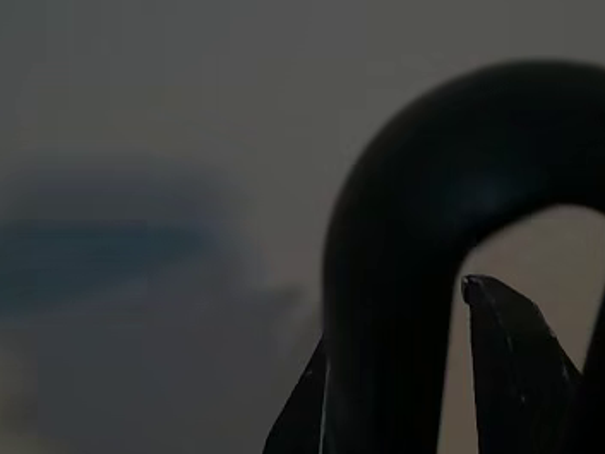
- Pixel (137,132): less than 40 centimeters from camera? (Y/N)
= Y.
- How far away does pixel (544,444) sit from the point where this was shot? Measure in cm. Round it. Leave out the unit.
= 7
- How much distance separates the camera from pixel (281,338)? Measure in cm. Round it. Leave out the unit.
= 22
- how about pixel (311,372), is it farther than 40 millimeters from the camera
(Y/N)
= Y.
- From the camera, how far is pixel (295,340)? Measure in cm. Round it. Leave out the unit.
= 22
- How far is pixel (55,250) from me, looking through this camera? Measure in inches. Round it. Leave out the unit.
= 9
